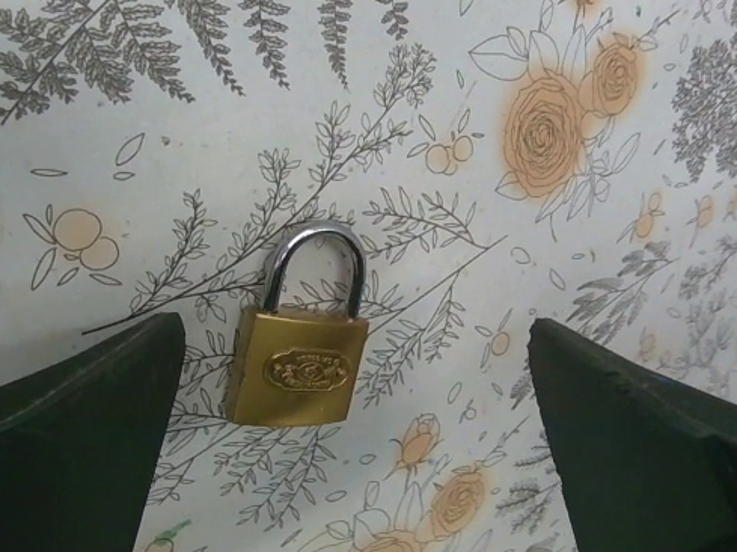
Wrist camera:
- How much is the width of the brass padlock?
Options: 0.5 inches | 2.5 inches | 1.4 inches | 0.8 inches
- 1.4 inches
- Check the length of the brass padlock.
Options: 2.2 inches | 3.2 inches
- 2.2 inches
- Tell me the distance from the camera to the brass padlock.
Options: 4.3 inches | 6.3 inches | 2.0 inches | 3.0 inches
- 6.3 inches
